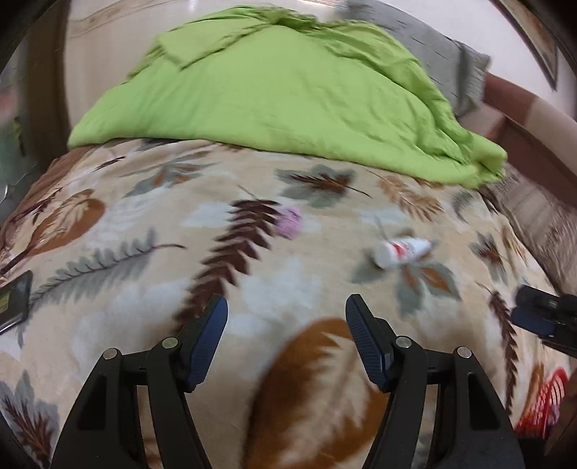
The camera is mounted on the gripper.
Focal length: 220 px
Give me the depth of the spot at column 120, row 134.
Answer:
337 millimeters
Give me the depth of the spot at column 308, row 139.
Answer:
405 millimeters
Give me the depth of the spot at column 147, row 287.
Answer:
168 millimeters
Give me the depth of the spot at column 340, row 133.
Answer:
431 millimeters
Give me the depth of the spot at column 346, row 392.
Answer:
135 millimeters
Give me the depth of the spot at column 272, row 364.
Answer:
146 millimeters
